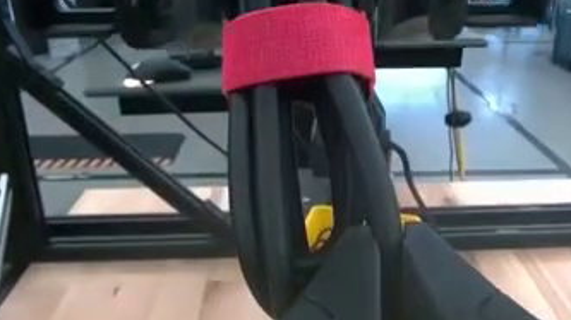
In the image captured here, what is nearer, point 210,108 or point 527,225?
point 527,225

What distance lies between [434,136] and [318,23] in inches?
132.22

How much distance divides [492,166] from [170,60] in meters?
2.26

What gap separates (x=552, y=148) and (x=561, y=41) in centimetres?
215.1

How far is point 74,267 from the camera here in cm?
62.5

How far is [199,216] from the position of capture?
0.62m

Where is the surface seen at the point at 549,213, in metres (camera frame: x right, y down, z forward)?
(0.330, 0.066, 0.669)

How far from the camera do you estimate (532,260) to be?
607 mm

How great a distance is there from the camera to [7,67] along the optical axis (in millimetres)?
550

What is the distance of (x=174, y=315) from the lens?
54.3 cm

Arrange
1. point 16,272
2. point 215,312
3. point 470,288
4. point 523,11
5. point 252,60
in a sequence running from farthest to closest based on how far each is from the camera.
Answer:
1. point 16,272
2. point 215,312
3. point 523,11
4. point 252,60
5. point 470,288

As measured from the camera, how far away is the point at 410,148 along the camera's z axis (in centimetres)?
316.5

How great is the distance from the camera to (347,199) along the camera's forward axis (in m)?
0.10

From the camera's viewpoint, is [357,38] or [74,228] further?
[74,228]

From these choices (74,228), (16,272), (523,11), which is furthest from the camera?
(74,228)

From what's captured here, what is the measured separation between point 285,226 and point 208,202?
1.742 feet

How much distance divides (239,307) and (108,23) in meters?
0.41

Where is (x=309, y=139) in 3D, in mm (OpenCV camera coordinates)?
(5, -4, 105)

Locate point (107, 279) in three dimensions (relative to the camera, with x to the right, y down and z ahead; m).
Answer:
(-0.187, 0.127, 0.602)

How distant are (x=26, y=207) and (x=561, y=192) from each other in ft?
2.21

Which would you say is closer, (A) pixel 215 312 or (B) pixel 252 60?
(B) pixel 252 60

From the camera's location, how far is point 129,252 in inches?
25.00

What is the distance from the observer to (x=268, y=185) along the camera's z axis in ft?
0.34
